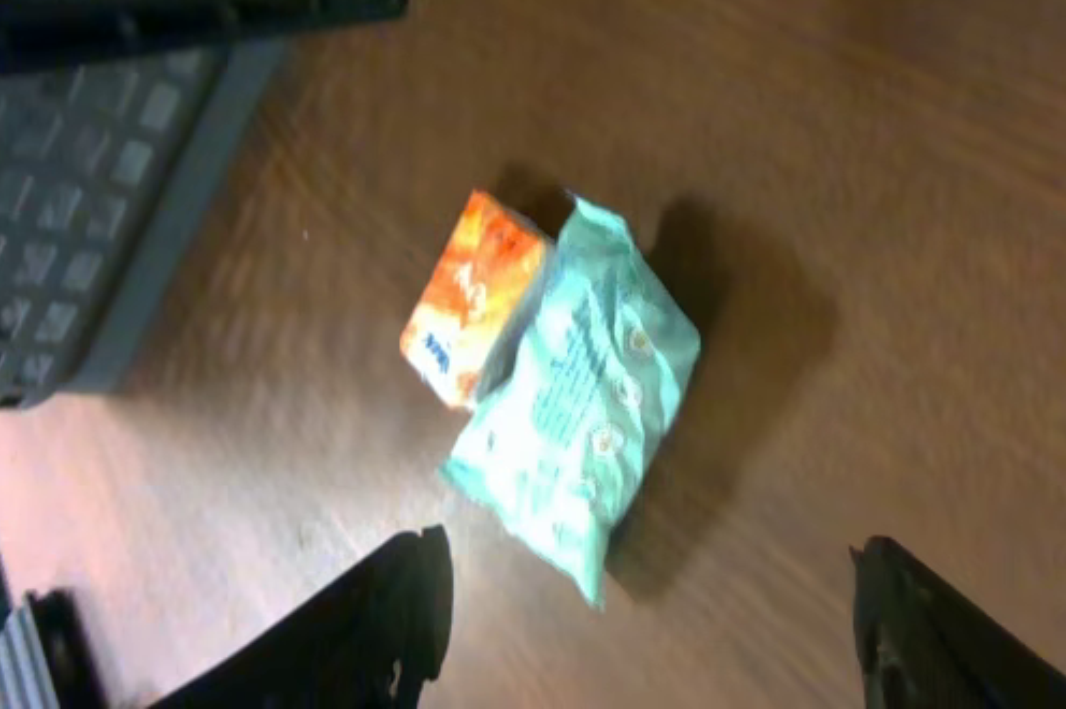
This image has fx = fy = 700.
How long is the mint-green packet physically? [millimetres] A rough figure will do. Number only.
104
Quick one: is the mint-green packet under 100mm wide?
yes
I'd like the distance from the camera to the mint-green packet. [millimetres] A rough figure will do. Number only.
223
